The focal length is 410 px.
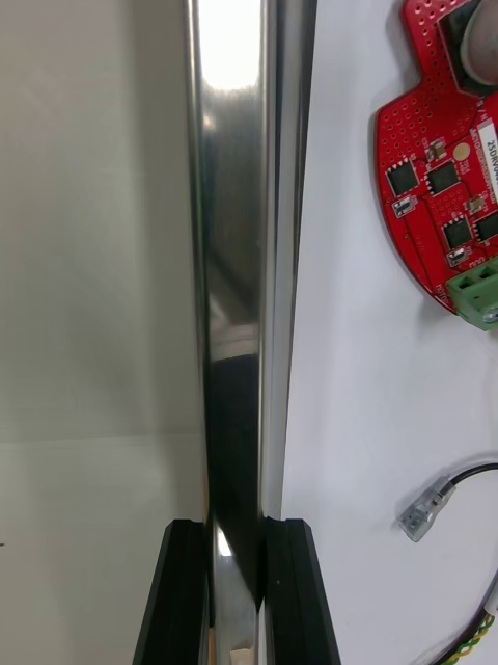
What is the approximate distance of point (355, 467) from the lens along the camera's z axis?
12.5 centimetres

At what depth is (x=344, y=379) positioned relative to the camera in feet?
0.366

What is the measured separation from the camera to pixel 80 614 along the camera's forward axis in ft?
0.431

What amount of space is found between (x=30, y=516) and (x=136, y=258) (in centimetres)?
8.0

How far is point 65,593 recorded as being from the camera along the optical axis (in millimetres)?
127

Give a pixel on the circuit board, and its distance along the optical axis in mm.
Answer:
[436, 177], 94 mm

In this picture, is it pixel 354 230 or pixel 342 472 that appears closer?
pixel 354 230

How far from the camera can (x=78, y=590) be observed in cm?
12.7

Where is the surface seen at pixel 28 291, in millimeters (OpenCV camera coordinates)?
(-46, -9, 89)

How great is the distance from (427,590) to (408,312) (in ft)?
0.388

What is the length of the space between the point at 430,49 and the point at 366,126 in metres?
0.019

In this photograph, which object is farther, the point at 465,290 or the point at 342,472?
the point at 342,472

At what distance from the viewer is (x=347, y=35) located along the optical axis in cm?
8.0

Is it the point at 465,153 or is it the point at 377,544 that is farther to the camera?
the point at 377,544

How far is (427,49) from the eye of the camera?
0.273ft

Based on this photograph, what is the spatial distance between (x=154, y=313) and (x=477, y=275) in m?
0.082

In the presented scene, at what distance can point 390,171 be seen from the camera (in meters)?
0.092

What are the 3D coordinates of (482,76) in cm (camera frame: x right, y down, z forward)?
(5.2, -5.4, 8.6)
